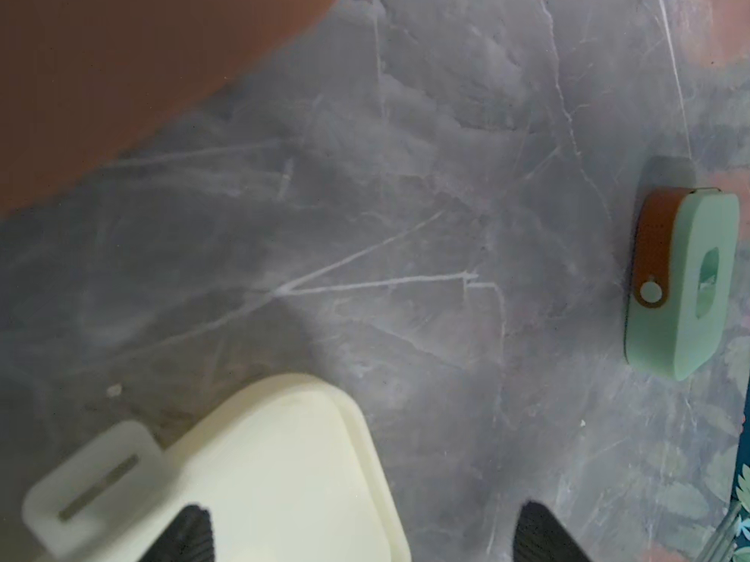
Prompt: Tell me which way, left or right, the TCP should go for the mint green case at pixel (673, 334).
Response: Right, I think.

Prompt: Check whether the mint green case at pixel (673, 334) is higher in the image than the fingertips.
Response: Yes.

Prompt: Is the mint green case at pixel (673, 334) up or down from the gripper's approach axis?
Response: It's down.

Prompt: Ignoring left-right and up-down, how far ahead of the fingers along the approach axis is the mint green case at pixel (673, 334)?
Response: I'd say 17.6 cm.

